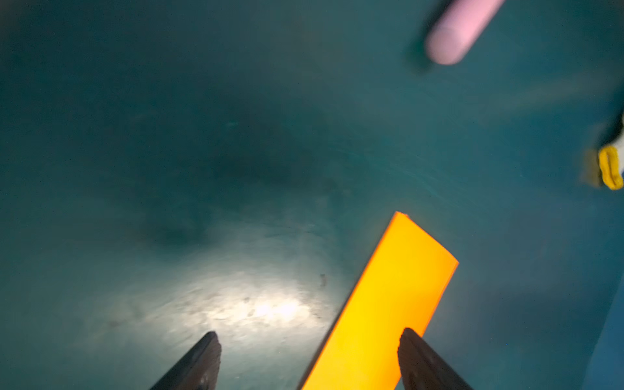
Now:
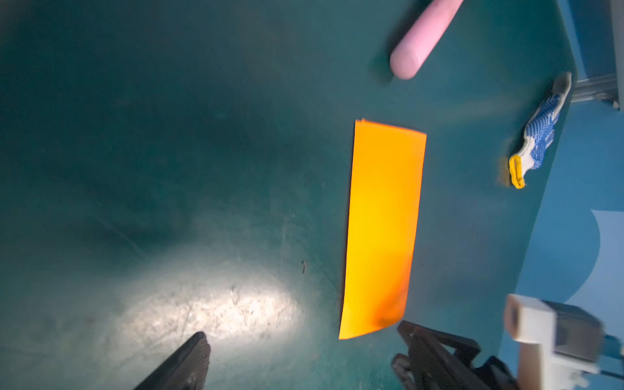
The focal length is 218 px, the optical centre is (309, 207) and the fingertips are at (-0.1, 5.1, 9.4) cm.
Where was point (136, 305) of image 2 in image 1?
[153, 312]
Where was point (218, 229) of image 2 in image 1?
[231, 240]
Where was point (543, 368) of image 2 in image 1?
out of view
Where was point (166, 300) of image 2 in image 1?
[181, 309]
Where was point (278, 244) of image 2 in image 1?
[294, 255]
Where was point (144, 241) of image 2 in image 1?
[159, 251]
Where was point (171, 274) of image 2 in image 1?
[185, 283]
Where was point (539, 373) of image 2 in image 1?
out of view
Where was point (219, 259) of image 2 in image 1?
[232, 270]
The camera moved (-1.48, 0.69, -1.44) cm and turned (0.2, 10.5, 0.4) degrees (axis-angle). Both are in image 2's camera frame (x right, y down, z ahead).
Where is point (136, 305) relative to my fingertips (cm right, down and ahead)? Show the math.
Same point in image 1: (153, 312)
Lens distortion: small
With the camera's turn undone = (153, 312) rotated by (-0.2, -10.5, -0.4) degrees = (83, 333)
Disparity in x = 83 - 136 = -53 px
Pixels from centre = 83 - 309 = -226 px
Depth = (focal length * move right - pixels from centre * move ahead) / disparity = (218 * (-1.48) - (-226) * (-1.44)) / (-53) = (-322.64 - 325.44) / (-53) = -648.08 / (-53) = 12.2 cm
Right of the camera ~ -9.7 cm
Down from the camera ~ 5.1 cm
From the fingertips = (right, down, depth) - fingertips = (-9.7, 5.1, 12.2) - (-0.1, 5.1, 9.4) = (-9.6, 0.0, 2.8) cm
Between the fingers? no
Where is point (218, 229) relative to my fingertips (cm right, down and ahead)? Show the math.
Same point in image 1: (231, 240)
Lens distortion: small
With the camera's turn undone = (231, 240) rotated by (-0.2, -10.5, -0.4) degrees = (182, 245)
Disparity in x = 182 - 218 = -36 px
Pixels from centre = 182 - 309 = -127 px
Depth = (focal length * move right - pixels from centre * move ahead) / disparity = (218 * (-1.48) - (-127) * (-1.44)) / (-36) = (-322.64 - 182.88) / (-36) = -505.52 / (-36) = 14.0 cm
Right of the camera = (x - centre x) * depth / focal length = (218 - 309) * 14.0 / 218 = -5.8 cm
Down from the camera = (y - centre y) * depth / focal length = (229 - 207) * 14.0 / 218 = 1.4 cm
From the fingertips = (right, down, depth) - fingertips = (-5.8, 1.4, 14.0) - (-0.1, 5.1, 9.4) = (-5.7, -3.7, 4.6) cm
Between the fingers? no
